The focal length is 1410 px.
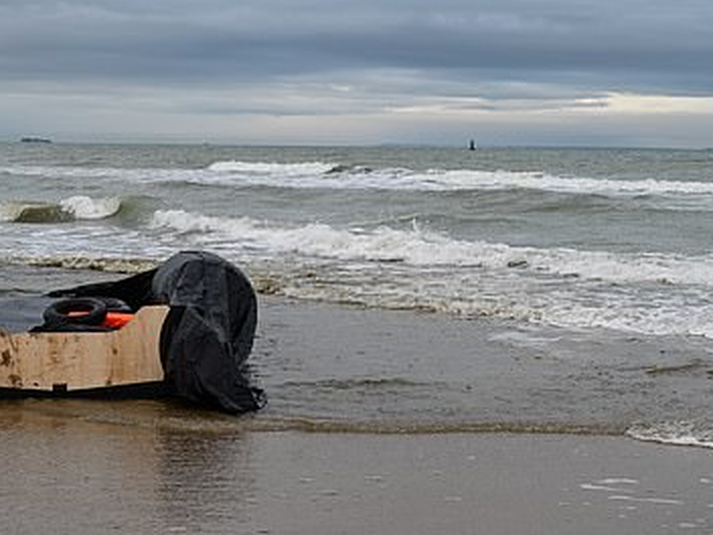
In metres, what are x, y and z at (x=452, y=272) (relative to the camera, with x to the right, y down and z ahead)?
(1.25, 0.07, 18.23)

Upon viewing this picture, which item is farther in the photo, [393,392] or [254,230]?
[254,230]

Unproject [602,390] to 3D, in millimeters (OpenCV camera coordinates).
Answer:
(1665, 828, 9455)

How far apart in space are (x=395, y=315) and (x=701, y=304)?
11.1ft

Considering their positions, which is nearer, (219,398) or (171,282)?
(219,398)

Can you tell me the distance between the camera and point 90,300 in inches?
375

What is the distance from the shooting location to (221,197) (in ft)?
119

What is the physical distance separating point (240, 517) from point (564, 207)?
25.4 m

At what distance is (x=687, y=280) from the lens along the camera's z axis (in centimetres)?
1718

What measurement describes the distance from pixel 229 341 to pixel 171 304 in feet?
1.75

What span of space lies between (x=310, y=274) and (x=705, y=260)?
574 cm

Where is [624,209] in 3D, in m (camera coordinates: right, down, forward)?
(5.87, -1.27, 30.70)

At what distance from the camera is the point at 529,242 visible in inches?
942

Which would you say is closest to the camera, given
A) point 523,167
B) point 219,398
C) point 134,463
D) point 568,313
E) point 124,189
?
point 134,463

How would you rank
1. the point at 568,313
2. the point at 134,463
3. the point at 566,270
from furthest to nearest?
the point at 566,270, the point at 568,313, the point at 134,463

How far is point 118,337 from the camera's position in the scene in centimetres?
873

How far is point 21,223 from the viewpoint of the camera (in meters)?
30.2

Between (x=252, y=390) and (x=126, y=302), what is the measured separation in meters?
2.61

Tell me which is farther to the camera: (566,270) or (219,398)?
(566,270)

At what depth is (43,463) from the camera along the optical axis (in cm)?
711

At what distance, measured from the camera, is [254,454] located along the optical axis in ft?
24.3

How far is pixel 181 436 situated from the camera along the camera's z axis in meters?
7.90

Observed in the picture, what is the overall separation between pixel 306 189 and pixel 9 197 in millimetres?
8055
